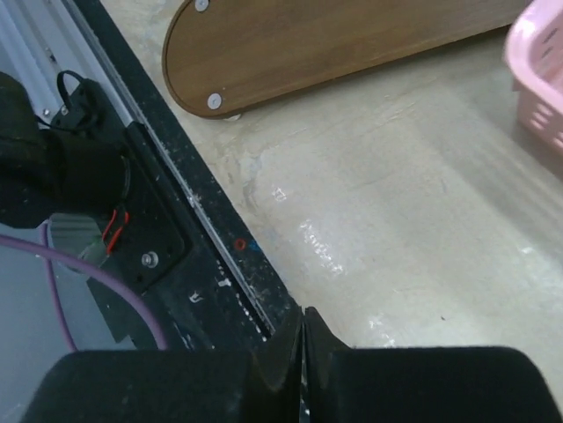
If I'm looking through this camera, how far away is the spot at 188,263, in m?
Approximately 0.313 meters
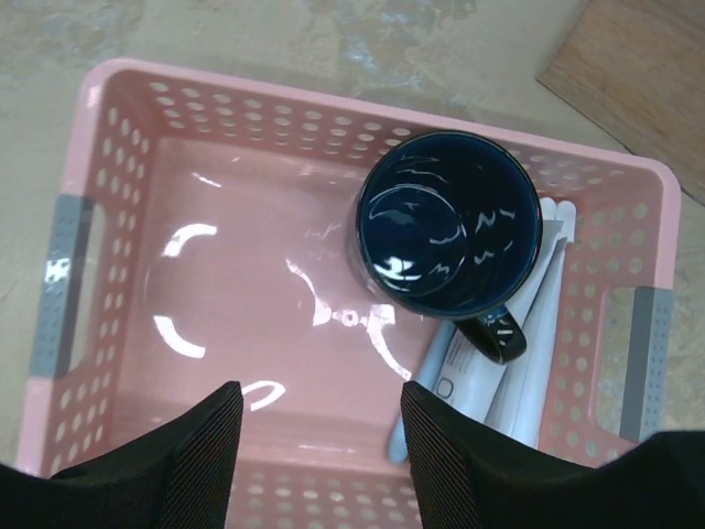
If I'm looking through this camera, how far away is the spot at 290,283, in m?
Approximately 0.297 meters
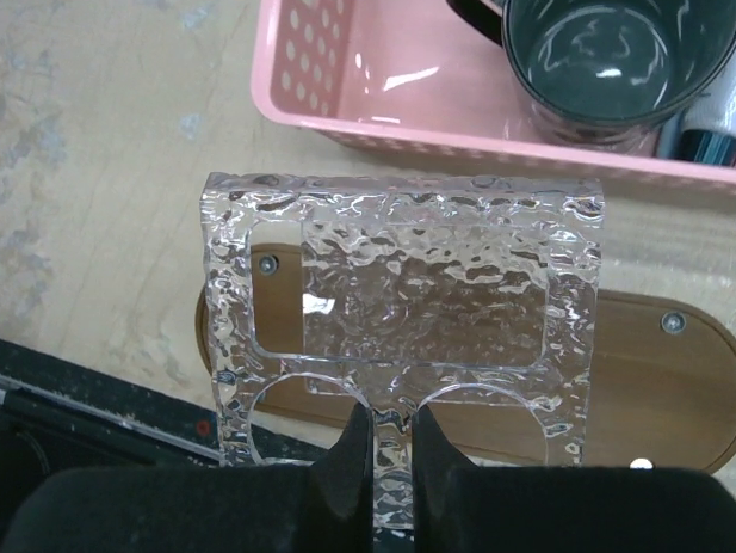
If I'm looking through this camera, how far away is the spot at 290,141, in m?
Approximately 0.332 meters
